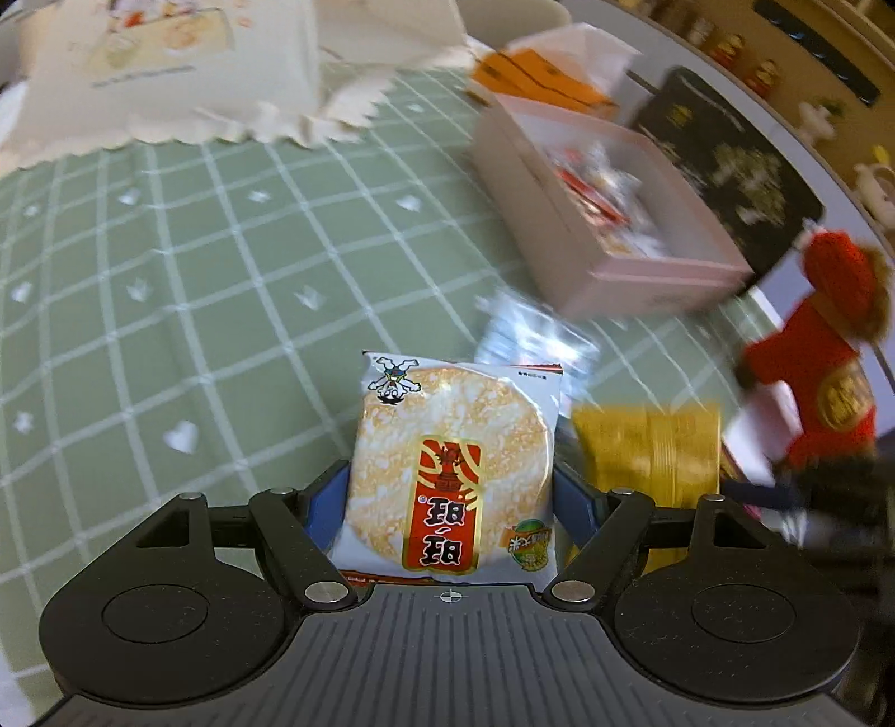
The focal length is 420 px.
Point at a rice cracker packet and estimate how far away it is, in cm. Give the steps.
Location: (452, 465)
Edges: (351, 467), (551, 475)
Apparent size = sqrt((551 - 351)^2 + (475 - 467)^2) = 200 px
Actual size: about 6.7 cm
Distance = focal length * actual size / apparent size = 420 * 6.7 / 200 = 14.1 cm
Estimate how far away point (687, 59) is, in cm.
79.2
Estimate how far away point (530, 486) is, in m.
0.134
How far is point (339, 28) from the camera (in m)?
0.480
